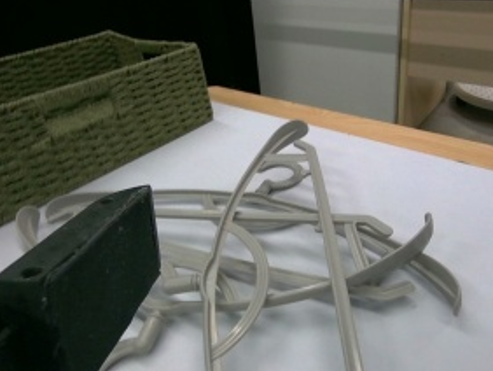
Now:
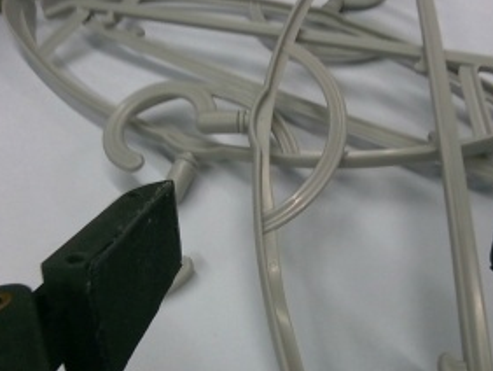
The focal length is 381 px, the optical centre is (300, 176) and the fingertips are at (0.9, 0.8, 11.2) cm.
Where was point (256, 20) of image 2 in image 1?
[207, 206]
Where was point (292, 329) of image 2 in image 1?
out of view
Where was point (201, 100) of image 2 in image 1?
[166, 270]
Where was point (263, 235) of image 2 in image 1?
[211, 362]
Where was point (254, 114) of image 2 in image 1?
[203, 275]
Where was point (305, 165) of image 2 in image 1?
[242, 308]
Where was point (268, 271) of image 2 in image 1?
out of view
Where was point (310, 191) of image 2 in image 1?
[244, 325]
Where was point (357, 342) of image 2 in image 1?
out of view
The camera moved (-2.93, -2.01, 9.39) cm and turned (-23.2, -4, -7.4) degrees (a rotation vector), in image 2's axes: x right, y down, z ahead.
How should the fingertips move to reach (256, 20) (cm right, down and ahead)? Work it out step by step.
Same point in image 1: (207, 206)
Lens distortion: small
Corrected for the turn = (207, 206) rotated by (23.2, 4, 7.4) degrees = (238, 37)
Parallax in x = 238 - 256 = -18 px
Pixels from centre = 238 - 300 = -62 px
Depth = (focal length * move right - pixels from centre * move ahead) / parallax = (381 * (-2.93) - (-62) * 9.39) / (-18) = (-1116.33 - (-582.18)) / (-18) = -534.15 / (-18) = 29.7 cm
Right of the camera = (x - centre x) * depth / focal length = (256 - 300) * 29.7 / 381 = -3.4 cm
Down from the camera = (y - centre y) * depth / focal length = (20 - 176) * 29.7 / 381 = -12.2 cm
Offset = (right, down, depth) - fingertips = (-3.4, -12.2, 29.7) - (0.9, 0.8, 11.2) = (-4.3, -13.0, 18.5) cm
Between the fingers? no
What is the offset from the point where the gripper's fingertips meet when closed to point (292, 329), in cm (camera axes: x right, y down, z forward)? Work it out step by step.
Same point in image 1: out of view, so can't triangulate
Depth by eye: about 17.3 cm
Right of the camera = (x - centre x) * depth / focal length = (292 - 300) * 17.3 / 381 = -0.4 cm
Down from the camera = (y - centre y) * depth / focal length = (329 - 176) * 17.3 / 381 = 6.9 cm
Offset = (right, down, depth) - fingertips = (-0.4, 6.9, 17.3) - (0.9, 0.8, 11.2) = (-1.3, 6.1, 6.1) cm
Between the fingers? no
